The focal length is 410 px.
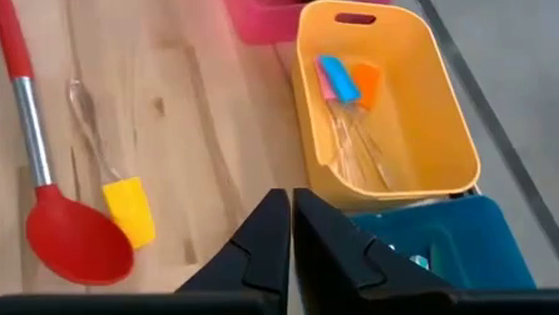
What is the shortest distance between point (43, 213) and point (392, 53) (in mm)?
382

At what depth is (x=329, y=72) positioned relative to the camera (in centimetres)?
43.6

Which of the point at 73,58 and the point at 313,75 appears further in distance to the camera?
the point at 313,75

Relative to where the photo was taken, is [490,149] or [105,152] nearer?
[105,152]

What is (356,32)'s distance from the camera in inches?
17.31

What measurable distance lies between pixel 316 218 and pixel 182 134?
1.028ft

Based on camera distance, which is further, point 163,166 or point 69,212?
point 163,166

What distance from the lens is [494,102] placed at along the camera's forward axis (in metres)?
1.787

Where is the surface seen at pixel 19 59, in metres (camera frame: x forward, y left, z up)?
(0.351, 0.236, 0.088)

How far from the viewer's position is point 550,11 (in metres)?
2.194

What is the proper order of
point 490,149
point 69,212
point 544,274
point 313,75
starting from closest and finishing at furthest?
point 69,212
point 313,75
point 544,274
point 490,149

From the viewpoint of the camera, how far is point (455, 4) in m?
1.991

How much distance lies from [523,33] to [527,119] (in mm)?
539

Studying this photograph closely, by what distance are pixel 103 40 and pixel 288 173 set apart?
23.0 centimetres

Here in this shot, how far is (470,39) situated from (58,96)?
1.957 m

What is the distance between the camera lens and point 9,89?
0.351m

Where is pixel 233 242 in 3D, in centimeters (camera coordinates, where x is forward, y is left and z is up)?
(7.5, 0.8, -1.5)

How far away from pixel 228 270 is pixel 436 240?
0.387 metres

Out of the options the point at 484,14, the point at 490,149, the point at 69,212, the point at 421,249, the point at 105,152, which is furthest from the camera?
the point at 484,14

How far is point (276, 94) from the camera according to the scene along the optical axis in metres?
0.432

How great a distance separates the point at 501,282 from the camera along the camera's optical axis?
371 mm

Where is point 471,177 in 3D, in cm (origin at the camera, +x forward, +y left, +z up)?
(35.7, -16.4, -1.7)

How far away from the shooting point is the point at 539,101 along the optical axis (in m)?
1.875
